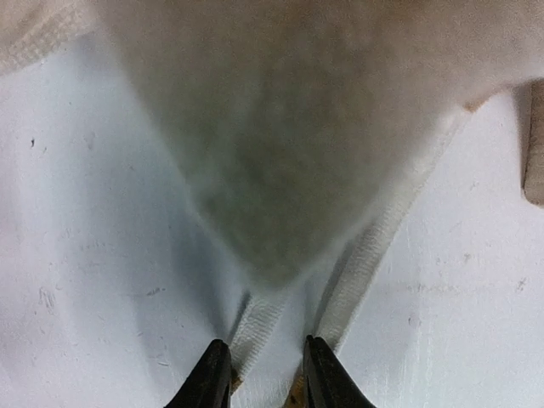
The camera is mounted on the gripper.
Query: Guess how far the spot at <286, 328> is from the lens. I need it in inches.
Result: 3.8 in
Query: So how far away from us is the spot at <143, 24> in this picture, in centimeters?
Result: 9.4 cm
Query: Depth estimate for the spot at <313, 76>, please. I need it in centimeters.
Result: 9.1 cm
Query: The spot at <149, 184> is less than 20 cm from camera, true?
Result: yep
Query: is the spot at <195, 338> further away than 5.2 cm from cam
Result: yep
